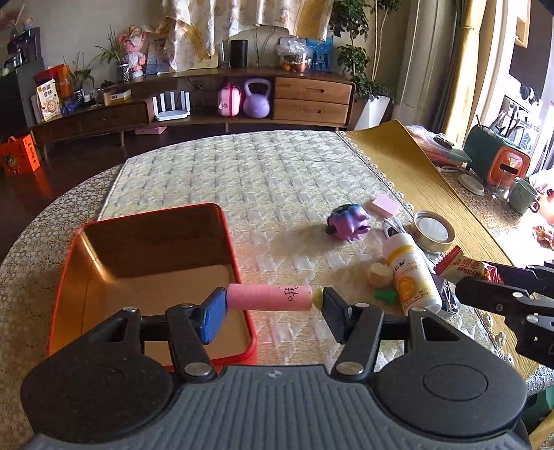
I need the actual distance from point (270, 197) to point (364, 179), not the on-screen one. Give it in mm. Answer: 197 mm.
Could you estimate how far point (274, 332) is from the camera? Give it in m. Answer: 0.246 m.
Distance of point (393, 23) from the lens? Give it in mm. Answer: 1220 mm.
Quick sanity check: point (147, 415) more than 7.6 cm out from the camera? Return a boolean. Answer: False
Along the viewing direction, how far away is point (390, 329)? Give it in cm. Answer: 9.2 cm.
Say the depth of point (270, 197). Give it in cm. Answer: 41.0 cm.
